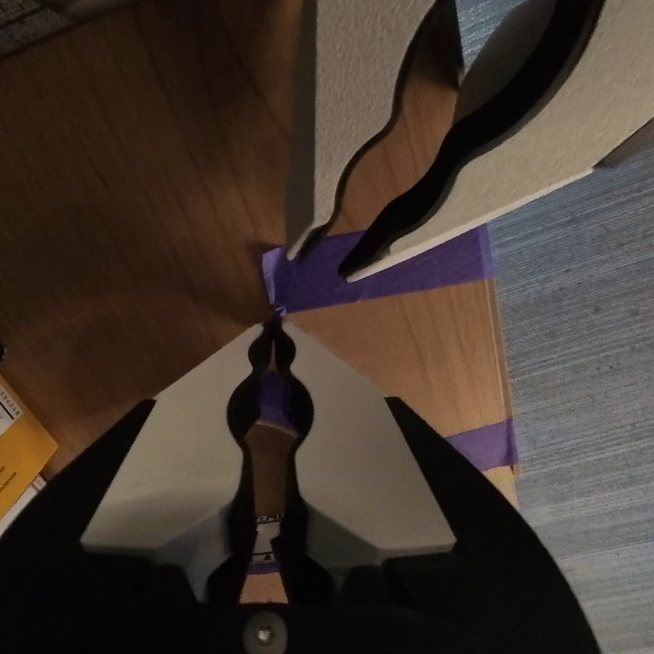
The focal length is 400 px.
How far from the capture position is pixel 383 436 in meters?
0.085

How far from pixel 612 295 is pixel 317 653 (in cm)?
105.2

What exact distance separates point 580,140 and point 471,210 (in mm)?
22

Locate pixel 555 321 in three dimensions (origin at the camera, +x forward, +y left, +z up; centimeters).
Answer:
(92.8, -47.9, 0.4)

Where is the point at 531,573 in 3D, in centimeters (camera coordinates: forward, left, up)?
(6.2, -3.1, -3.8)

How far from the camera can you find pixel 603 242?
871 millimetres

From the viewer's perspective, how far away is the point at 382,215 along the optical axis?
0.115 m

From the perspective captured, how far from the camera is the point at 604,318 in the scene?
0.937 m

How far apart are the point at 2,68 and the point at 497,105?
13.7 centimetres

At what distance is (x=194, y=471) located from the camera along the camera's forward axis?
0.072 meters

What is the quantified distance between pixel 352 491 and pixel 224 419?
0.033m

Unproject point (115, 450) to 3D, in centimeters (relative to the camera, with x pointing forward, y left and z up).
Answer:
(7.5, 4.4, -2.6)

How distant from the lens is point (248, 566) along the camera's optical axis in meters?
0.199

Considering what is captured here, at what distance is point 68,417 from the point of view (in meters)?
0.160

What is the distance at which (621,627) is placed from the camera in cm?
140.8

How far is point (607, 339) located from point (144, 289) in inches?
41.58

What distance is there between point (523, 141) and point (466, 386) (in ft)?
0.349

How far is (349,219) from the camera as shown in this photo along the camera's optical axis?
0.141 meters
